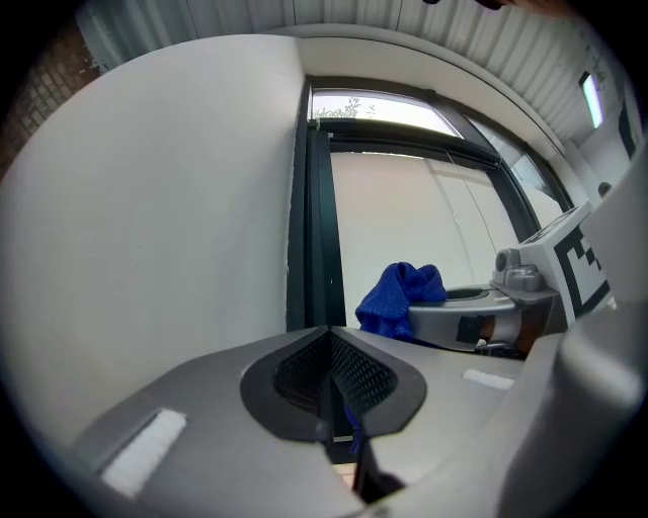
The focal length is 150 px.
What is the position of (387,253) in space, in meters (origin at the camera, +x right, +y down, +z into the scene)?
(0.152, -0.005, 0.367)

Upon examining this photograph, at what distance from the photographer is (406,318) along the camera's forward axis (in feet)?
0.36

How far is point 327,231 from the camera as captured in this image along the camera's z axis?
0.29 meters

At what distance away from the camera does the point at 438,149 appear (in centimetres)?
40.8

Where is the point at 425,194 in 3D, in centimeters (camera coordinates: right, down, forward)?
(32.3, -19.8, 42.8)

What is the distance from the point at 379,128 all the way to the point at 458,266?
1.586 feet

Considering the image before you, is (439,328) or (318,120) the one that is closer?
(439,328)

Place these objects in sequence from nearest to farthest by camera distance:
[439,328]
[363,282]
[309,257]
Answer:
[439,328], [309,257], [363,282]

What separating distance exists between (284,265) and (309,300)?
0.07 m

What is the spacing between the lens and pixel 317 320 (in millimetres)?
241

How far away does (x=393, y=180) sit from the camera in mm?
444

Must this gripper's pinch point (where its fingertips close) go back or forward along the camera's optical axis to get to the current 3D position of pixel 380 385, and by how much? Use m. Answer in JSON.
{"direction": "back", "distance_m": 0.053}

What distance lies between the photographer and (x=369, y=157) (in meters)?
0.48

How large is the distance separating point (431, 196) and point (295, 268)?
1.587ft

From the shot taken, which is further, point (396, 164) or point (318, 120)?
point (396, 164)

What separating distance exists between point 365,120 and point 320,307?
21.75 inches

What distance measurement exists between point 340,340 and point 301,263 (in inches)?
7.18

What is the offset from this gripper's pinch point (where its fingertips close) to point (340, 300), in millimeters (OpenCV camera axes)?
(16, 23, 140)

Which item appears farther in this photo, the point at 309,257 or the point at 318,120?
the point at 318,120

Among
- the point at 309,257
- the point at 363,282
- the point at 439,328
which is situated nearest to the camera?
the point at 439,328

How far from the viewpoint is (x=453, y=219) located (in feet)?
1.32

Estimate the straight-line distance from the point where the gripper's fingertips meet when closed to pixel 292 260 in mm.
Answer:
173

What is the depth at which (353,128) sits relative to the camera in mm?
395

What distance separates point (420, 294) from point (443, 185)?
0.56 metres

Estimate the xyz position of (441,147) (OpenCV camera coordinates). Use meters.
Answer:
(0.418, -0.393, 0.405)

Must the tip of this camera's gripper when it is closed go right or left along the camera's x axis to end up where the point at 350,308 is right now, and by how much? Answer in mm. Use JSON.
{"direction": "right", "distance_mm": 46}

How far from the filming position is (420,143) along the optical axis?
40.4 centimetres
